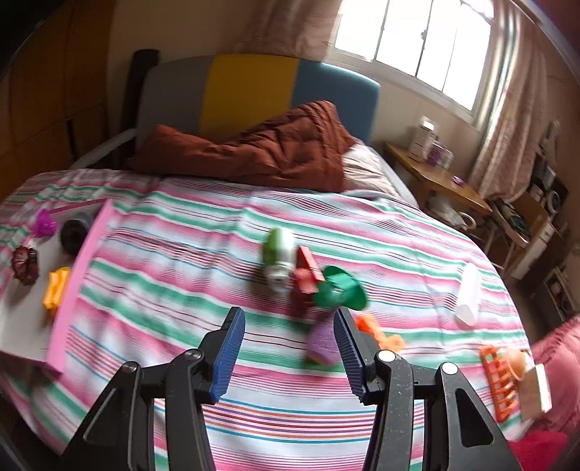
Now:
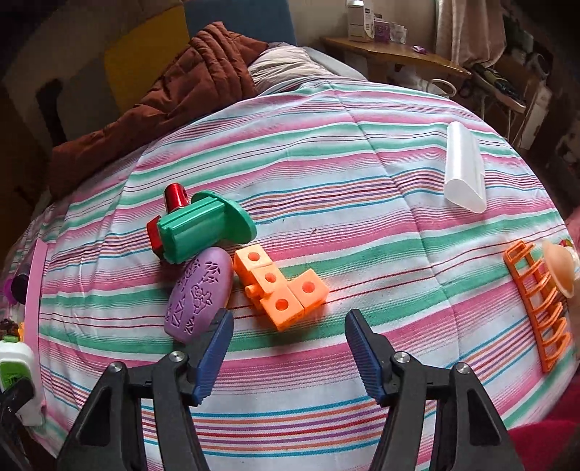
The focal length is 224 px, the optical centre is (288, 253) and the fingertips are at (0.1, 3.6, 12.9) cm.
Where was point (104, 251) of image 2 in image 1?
[219, 265]
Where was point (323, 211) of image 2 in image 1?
[395, 305]
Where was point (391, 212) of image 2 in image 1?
[428, 315]
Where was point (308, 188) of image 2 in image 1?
[387, 288]
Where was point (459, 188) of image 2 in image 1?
[464, 309]
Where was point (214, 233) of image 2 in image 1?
[344, 298]
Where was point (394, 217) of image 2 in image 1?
[429, 318]
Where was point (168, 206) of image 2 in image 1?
[298, 261]
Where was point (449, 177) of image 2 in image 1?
[459, 302]
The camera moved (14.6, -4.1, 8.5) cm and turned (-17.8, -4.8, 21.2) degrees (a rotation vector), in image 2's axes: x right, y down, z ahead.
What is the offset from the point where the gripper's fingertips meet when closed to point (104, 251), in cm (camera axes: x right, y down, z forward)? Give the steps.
In image 1: (219, 265)
Lens distortion: too large to triangulate
Depth by eye ≈ 19.6 cm
Right of the camera ≈ -21.4 cm
Down from the camera ≈ -0.2 cm
Offset = (right, down, depth) - fingertips = (-21.4, -0.2, 19.6) - (0.1, 3.6, 12.9) = (-21.5, -3.8, 6.7) cm
Between the fingers? no
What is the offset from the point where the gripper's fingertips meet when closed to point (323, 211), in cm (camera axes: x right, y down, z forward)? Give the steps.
In image 1: (395, 305)
Lens distortion: too large to triangulate
Depth by eye ≈ 18.9 cm
Right of the camera = (x - centre x) · depth / focal length = (323 - 288) · 18.9 / 224 = 3.0 cm
Down from the camera = (y - centre y) · depth / focal length = (211 - 253) · 18.9 / 224 = -3.5 cm
Offset = (right, down, depth) - fingertips = (3.0, -3.5, 18.9) - (0.1, 3.6, 12.9) = (2.9, -7.1, 6.0) cm
Between the fingers? no
